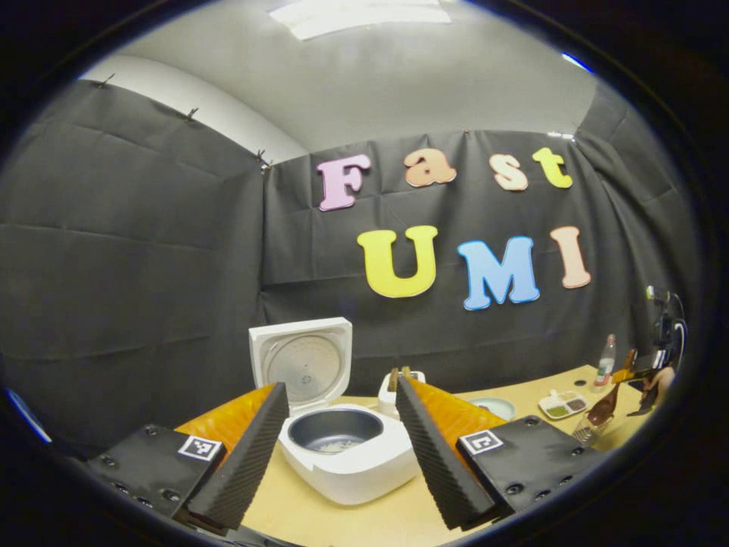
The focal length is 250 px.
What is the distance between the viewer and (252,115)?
82.02 inches

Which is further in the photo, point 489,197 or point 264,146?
point 264,146

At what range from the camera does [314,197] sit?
123.6 centimetres

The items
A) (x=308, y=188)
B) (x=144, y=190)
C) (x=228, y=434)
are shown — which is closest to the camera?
(x=228, y=434)

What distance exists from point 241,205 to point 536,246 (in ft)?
4.963

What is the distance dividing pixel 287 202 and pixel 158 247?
0.804 meters

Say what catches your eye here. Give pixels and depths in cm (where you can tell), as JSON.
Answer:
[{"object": "wire chopstick holder", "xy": [587, 429]}, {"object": "table", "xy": [333, 516]}, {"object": "rice cooker", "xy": [348, 448]}, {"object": "inner pot", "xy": [324, 429], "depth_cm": 52.8}]

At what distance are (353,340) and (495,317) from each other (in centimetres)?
63.8

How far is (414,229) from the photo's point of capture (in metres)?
1.057

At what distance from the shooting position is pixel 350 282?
109.1cm

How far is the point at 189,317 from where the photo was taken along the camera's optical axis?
74.8 cm

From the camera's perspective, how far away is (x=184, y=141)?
28.74 inches

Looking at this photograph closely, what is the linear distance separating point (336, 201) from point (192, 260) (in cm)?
77.9

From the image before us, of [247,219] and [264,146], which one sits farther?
[264,146]

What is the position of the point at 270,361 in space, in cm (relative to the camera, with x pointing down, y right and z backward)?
(22.0, -20.1, -47.2)

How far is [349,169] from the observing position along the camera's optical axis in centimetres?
123.3

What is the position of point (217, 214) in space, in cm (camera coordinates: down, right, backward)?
(-32.8, -69.6, -97.9)

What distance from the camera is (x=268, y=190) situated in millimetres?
1354
